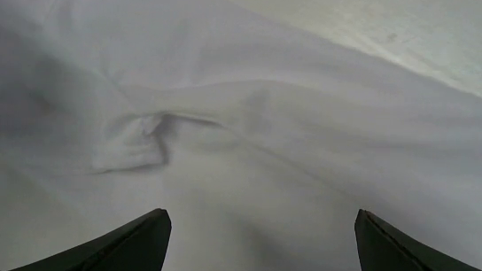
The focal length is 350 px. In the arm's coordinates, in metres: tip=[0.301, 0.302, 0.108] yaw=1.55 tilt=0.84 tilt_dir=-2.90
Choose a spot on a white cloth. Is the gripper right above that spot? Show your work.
White cloth: at (273, 130)
Where the gripper would land: (303, 194)
Offset right in the image ≈ -0.021 m
Offset up in the image ≈ 0.043 m
Image right, in the arm's axes = (cos(yaw), sin(yaw)) = (cos(1.55), sin(1.55)) = (0.021, 1.000)
Image up, in the arm's axes = (-sin(yaw), cos(yaw)) = (-1.000, 0.021)
Move = offset right × image right + offset up × image up = -0.021 × (0.021, 1.000) + 0.043 × (-1.000, 0.021) = (-0.043, -0.020) m
New position = tip + move = (0.301, 0.302) + (-0.043, -0.020) = (0.258, 0.282) m
Distance to move = √((-0.043)² + (-0.020)²) = 0.047 m
Lined up (within 0.02 m)? 0.047 ≥ 0.02, so no
